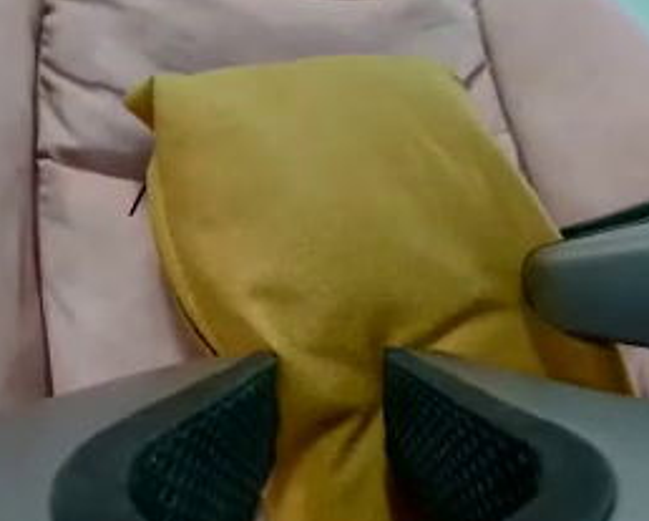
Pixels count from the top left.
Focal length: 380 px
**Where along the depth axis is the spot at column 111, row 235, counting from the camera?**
7.3 in

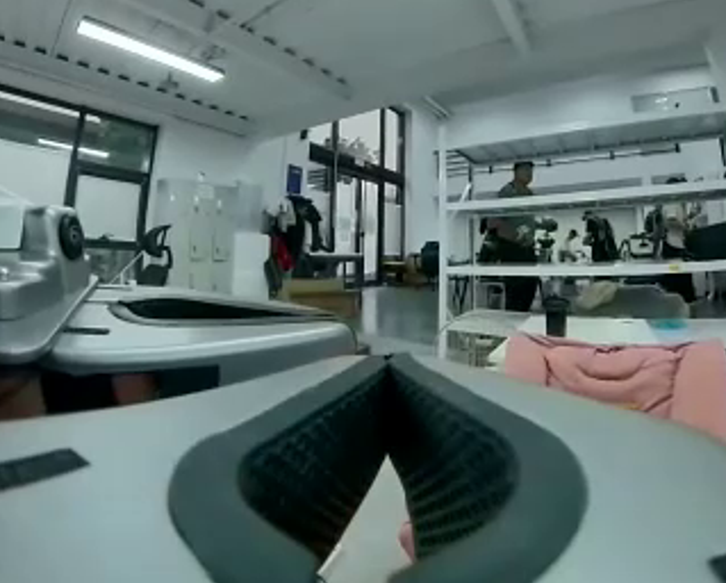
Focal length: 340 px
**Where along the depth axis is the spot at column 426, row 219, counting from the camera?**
269.3 in

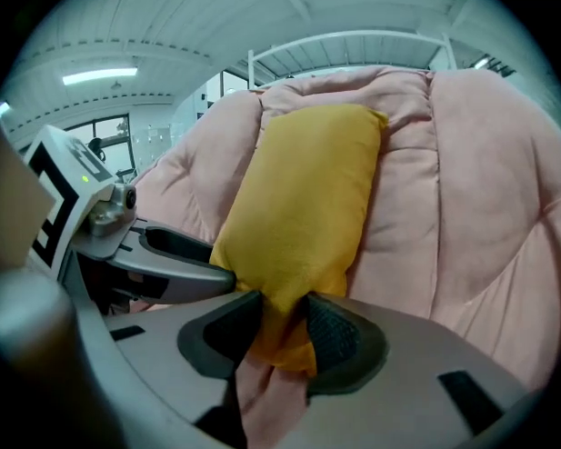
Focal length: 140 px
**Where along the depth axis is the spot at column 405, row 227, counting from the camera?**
5.3 in

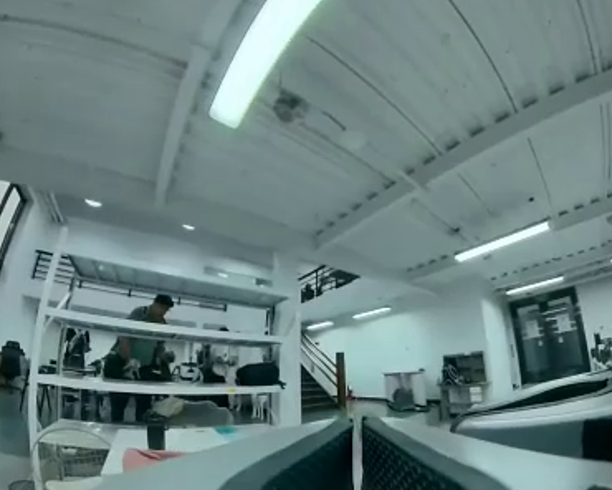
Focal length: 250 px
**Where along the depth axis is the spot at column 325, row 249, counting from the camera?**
139.3 in

